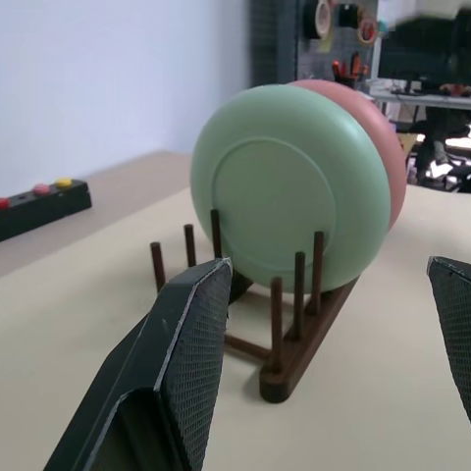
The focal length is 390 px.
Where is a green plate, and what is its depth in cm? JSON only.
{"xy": [288, 169], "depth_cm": 29.9}
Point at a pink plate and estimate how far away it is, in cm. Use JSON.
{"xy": [354, 103], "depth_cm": 33.4}
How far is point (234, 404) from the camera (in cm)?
27.2
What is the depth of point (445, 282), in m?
0.096
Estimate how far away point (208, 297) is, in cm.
8.6
